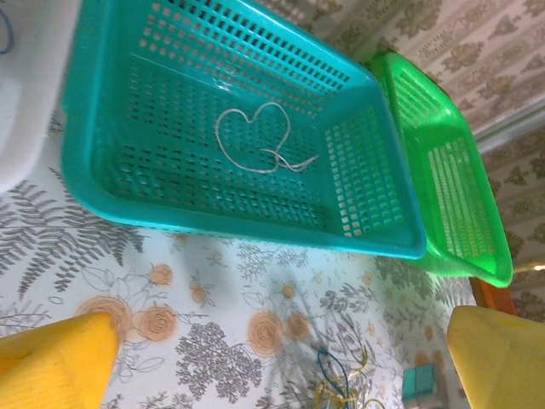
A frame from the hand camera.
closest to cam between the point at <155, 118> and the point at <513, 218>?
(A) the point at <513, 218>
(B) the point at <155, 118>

B

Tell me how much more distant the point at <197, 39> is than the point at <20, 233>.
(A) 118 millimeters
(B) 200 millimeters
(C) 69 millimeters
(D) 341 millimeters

A

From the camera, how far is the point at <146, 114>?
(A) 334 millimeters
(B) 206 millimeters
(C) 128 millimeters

A

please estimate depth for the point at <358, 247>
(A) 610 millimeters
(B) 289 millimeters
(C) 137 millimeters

B

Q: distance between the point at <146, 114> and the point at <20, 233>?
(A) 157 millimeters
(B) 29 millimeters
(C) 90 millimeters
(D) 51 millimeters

A

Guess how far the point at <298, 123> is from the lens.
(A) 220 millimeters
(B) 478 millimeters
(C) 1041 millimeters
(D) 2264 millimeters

B

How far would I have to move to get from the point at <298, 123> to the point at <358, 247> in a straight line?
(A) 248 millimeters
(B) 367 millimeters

A

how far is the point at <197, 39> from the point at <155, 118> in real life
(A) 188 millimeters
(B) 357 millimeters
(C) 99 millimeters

C

